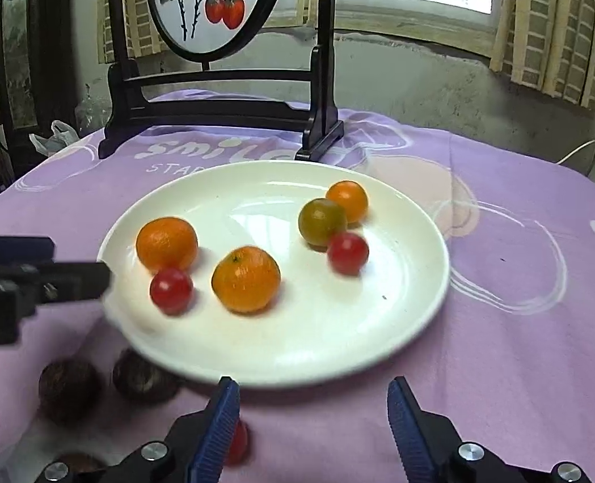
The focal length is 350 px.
<question>Range to point (401,74)?
(A) 1736 mm (B) 910 mm (C) 477 mm (D) 250 mm</question>
<answer>(B)</answer>
<question>How far away from the viewer does point (414,364) sit?
(A) 45 mm (B) 94 mm (C) 196 mm</question>
<answer>(C)</answer>
<question>How far does point (265,69) lie from the point of view of this shot?
(A) 411 mm (B) 613 mm</question>
<answer>(A)</answer>
<question>Say the depth of point (60,118).
(A) 588 mm (B) 1276 mm</question>
<answer>(B)</answer>
<question>Point (555,243) — depth?
(A) 574 mm (B) 279 mm (C) 1179 mm (D) 136 mm</question>
<answer>(B)</answer>
